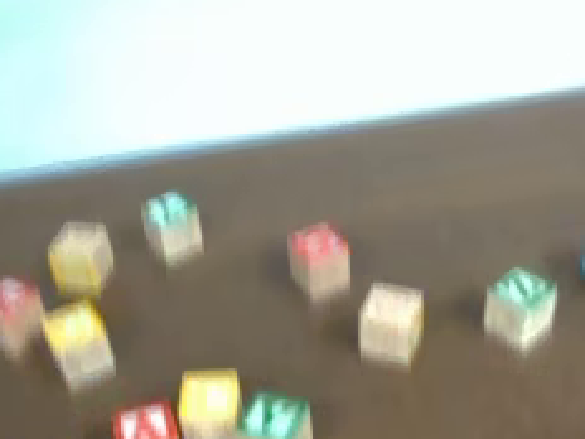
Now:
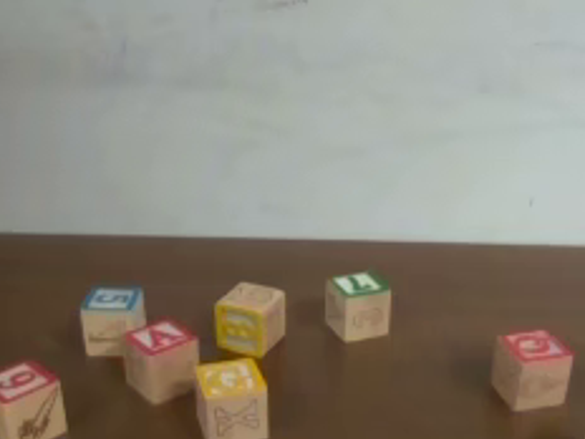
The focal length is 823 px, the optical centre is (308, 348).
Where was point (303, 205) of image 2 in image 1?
[108, 129]
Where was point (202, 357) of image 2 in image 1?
[46, 305]
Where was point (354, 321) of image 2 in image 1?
[171, 243]
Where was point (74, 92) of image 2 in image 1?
out of view
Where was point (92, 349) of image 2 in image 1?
out of view
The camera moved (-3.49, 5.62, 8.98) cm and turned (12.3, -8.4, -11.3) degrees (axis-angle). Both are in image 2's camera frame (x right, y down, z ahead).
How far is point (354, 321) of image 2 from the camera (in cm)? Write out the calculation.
Match in image 1: (171, 243)
Lens distortion: small
Corrected for the turn = (171, 243) rotated by (-12.3, 8.4, 11.3) degrees = (299, 407)
Parallax in y = 407 - 321 = 86 px
Pixels from centre = 407 - 348 = 59 px
Depth = (focal length × move down - pixels from centre × move ahead) / parallax = (823 × 5.62 - 59 × 8.98) / 86 = (4625.26 - 529.82) / 86 = 4095.44 / 86 = 47.6 cm
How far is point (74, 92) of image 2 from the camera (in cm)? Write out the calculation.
Match in image 1: out of view, so can't triangulate
Estimated depth ≈ 57.4 cm
